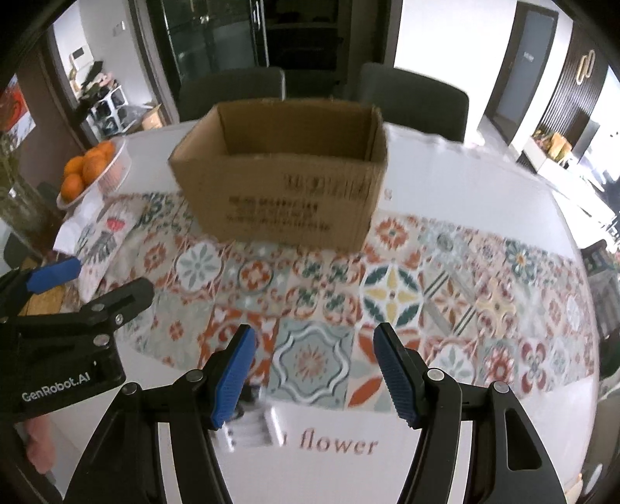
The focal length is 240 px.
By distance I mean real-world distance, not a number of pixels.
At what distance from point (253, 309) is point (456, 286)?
0.289m

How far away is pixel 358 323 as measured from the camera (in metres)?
0.287

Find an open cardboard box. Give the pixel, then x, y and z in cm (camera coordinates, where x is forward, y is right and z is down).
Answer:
(283, 190), at (23.4, -3.1, -7.8)

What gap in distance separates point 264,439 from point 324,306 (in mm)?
182

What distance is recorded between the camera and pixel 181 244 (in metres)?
0.344

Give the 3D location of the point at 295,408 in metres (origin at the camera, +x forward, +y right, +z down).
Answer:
(0.241, -0.020, 0.163)

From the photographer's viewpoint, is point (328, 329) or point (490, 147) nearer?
point (328, 329)

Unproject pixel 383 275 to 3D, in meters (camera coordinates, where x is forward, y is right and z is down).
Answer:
(0.317, 0.095, 0.011)

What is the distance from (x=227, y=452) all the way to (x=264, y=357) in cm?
13.9

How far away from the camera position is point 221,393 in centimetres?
7.1

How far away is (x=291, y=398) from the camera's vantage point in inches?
9.73

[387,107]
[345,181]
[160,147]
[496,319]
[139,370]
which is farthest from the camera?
[387,107]

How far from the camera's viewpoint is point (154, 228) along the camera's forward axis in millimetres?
362

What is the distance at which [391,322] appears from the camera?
287mm

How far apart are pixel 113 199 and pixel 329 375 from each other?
48.6 cm

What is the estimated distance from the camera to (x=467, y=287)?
12.04 inches

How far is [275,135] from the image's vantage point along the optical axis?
0.322m

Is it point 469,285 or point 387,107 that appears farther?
point 387,107
